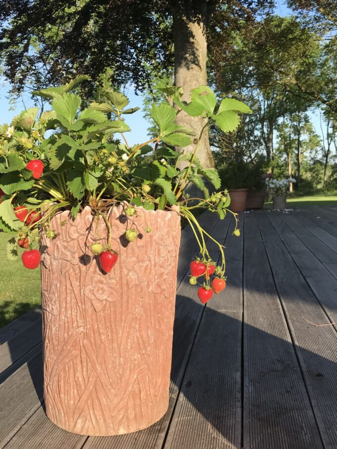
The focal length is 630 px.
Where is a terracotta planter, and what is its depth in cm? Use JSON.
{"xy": [108, 323], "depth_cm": 122.1}
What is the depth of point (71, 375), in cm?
123.5
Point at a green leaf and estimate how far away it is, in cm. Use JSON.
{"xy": [61, 88], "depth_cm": 117.1}
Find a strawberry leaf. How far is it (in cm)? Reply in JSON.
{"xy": [233, 106], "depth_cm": 119.5}
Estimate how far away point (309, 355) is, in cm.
155.9
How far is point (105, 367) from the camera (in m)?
1.226
